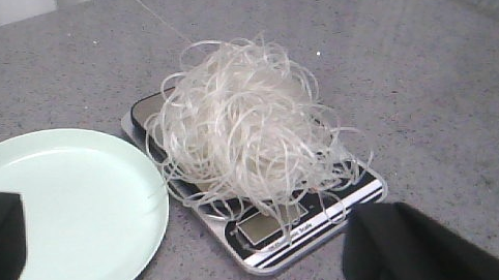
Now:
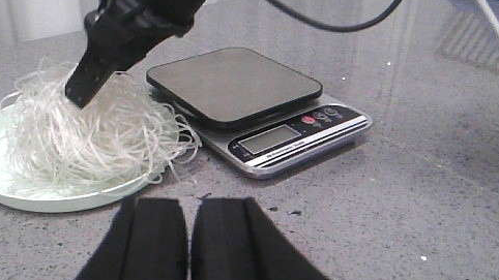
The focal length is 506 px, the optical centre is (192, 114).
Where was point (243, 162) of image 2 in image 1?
[242, 259]
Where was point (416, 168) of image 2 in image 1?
hidden
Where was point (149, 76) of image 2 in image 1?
[133, 117]
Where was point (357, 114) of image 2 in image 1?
[372, 176]
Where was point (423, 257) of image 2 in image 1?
out of view
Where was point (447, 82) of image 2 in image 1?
[469, 106]
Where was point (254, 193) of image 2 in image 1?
out of view
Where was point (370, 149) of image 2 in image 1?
hidden
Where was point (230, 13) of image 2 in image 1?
out of view
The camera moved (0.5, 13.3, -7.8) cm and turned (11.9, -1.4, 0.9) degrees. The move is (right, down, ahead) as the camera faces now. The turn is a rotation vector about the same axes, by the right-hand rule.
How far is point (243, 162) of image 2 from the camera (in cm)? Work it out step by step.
Match in image 1: (242, 259)
Lens distortion: small
With the camera's turn undone = (242, 259) rotated by (-11.9, 1.4, -0.9) degrees = (263, 381)
Shift in y = 381 − 162 = 219 px
Pixels from centre = 381 − 114 = 267 px
Depth = (focal length × move down − pixels from centre × move ahead) ÷ shift = (506 × 13.3 − 267 × (-7.8)) ÷ 219 = (6729.8 − (-2082.6)) ÷ 219 = 8812.4 ÷ 219 = 40.2 cm
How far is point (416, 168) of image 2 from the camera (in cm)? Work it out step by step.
Match in image 1: hidden, so can't triangulate
Depth ≈ 43.2 cm
